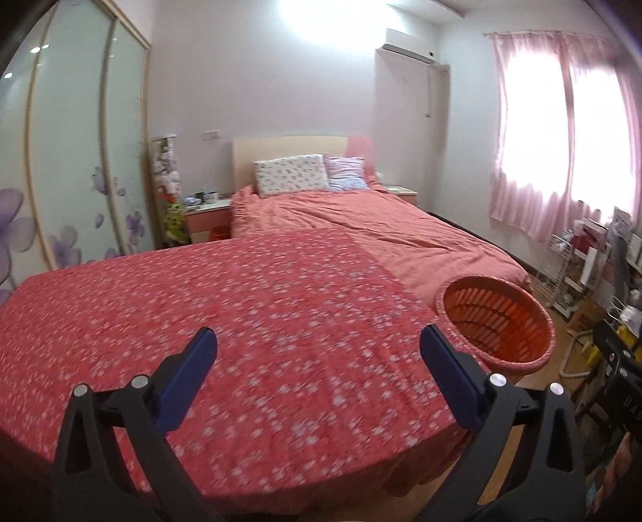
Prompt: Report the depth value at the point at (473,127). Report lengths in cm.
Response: 219.3 cm

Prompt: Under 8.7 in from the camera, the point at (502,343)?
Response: No

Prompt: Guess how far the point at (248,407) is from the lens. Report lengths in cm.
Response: 21.7 cm

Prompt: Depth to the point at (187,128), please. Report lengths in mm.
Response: 1836 mm

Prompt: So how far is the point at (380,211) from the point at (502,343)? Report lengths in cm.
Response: 141.6 cm

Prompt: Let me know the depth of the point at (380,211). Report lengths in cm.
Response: 175.2 cm

